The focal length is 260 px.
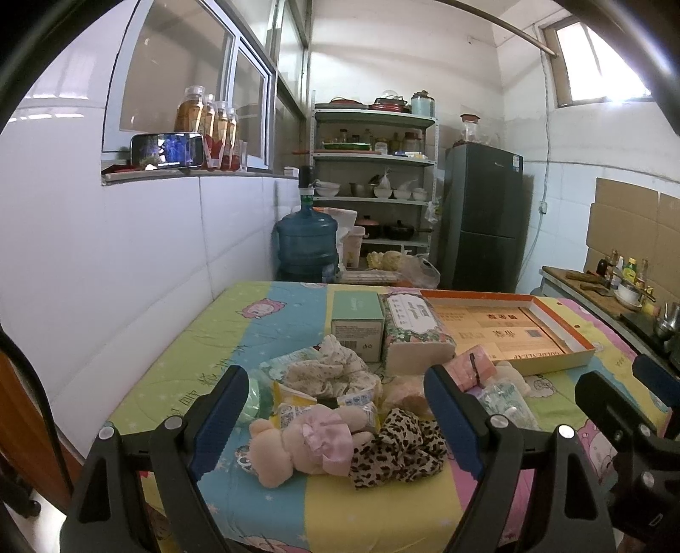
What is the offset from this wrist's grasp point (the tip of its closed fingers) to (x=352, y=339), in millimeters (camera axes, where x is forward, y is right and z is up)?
(193, 19, -18)

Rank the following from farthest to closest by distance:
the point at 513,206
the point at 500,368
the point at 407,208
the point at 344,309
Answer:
the point at 407,208
the point at 513,206
the point at 344,309
the point at 500,368

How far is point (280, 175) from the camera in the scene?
1.120m

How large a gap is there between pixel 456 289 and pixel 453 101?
1.842m

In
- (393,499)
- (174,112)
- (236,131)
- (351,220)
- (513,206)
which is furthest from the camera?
(513,206)

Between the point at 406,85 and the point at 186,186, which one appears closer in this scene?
the point at 186,186

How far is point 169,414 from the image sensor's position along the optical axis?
23.4 cm

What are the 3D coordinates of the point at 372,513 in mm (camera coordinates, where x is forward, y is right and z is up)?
(155, 28, -173)

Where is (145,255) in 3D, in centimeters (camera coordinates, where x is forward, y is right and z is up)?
(30.8, -28.6, 6.2)

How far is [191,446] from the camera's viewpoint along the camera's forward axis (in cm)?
6.0

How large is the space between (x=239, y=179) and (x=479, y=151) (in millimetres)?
1789

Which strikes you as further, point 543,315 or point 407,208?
point 407,208

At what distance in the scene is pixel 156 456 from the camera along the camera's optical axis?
51 millimetres

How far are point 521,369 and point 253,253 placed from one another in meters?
0.796

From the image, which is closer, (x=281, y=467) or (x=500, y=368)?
(x=281, y=467)

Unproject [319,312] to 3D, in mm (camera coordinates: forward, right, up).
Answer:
(471, -32, -27)

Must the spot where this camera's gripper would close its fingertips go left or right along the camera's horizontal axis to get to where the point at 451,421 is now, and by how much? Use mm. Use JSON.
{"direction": "right", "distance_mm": 41}

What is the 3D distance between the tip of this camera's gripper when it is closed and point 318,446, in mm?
96

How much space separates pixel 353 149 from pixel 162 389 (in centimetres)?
203.5

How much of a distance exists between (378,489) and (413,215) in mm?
2319

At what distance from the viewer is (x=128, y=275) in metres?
0.270

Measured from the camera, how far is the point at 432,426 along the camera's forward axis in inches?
8.48

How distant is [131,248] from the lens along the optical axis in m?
0.272

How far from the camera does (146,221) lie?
11.85 inches

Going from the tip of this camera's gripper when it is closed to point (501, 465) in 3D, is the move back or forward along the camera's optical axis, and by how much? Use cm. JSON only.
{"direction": "back", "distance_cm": 8.1}

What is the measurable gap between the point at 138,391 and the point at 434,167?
218.2 centimetres

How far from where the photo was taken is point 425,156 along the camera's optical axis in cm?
183.6
